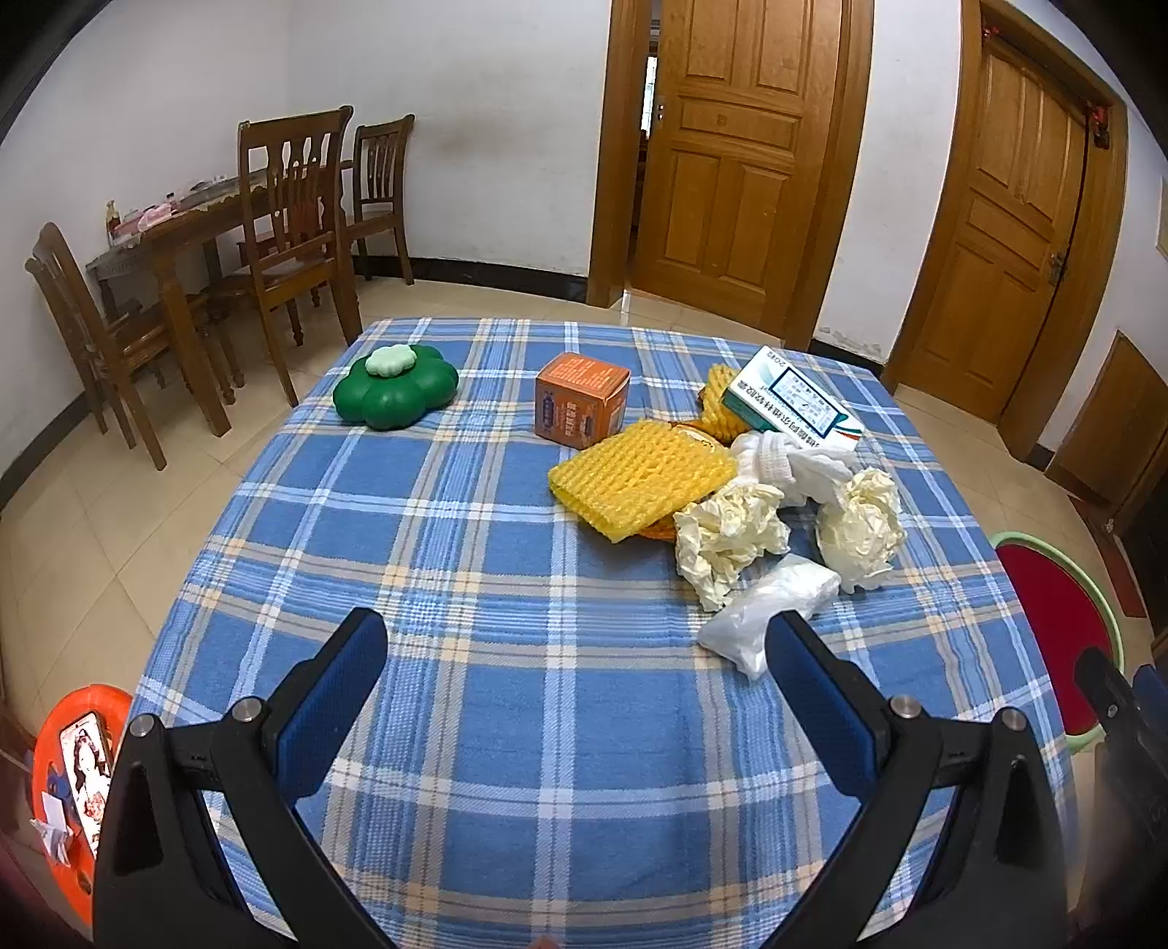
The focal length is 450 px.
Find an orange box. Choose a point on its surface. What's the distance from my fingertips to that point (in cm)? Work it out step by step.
Where the fingertips would meet: pixel (577, 599), depth ≈ 13.1 cm
Orange box: pixel (580, 398), depth ≈ 26.5 cm
Forward = object depth − fingertip depth = 26.5 − 13.1 = 13.4 cm
Right of the fingertips ≈ 0.2 cm
Down from the fingertips ≈ -8.5 cm
Distance = √(forward² + right² + down²) = √(13.4² + 0.2² + (-8.5)²) = 15.9 cm
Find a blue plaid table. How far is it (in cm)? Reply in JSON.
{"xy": [473, 585], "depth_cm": 21.3}
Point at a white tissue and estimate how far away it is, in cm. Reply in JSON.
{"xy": [797, 460], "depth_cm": 21.9}
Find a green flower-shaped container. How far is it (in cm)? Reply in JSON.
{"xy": [394, 388], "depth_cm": 29.0}
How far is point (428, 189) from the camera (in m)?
1.759
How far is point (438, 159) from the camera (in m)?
1.638
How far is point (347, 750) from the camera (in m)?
0.145
